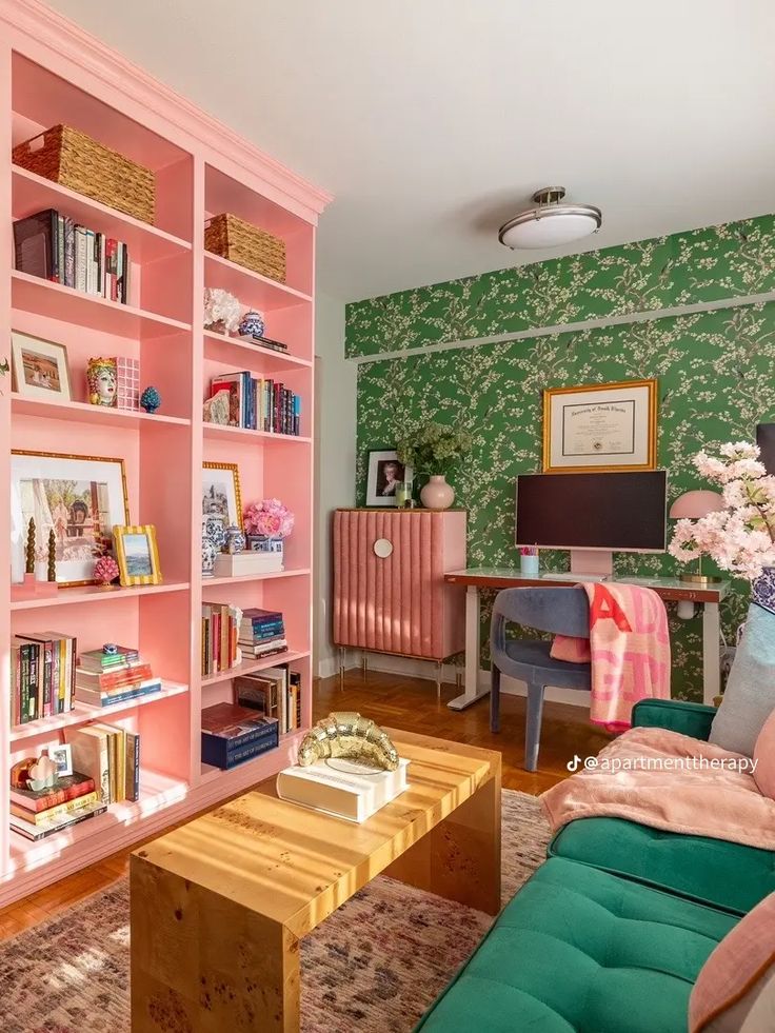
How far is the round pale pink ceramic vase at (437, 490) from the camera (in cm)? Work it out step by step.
Edge pixels: (437, 474), (437, 511)
Real span ≈ 23.1 cm
Apparent span = 511 - 474 = 37 px
Focal length ≈ 650 px
Distance = focal length * real span / apparent span = 650 * 23.1 / 37 = 405.8 cm
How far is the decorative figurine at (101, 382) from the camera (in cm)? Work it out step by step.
Edge pixels: (101, 357), (101, 406)
Real span ≈ 17.7 cm
Apparent span = 406 - 357 = 49 px
Distance = focal length * real span / apparent span = 650 * 17.7 / 49 = 234.8 cm
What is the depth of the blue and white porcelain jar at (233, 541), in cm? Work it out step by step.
Edge pixels: (234, 525), (234, 554)
Real span ≈ 13.1 cm
Apparent span = 554 - 525 = 29 px
Distance = focal length * real span / apparent span = 650 * 13.1 / 29 = 293.6 cm
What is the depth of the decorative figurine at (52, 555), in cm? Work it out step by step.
Edge pixels: (51, 529), (51, 582)
Real span ≈ 17.6 cm
Apparent span = 582 - 529 = 53 px
Distance = focal length * real span / apparent span = 650 * 17.6 / 53 = 215.8 cm
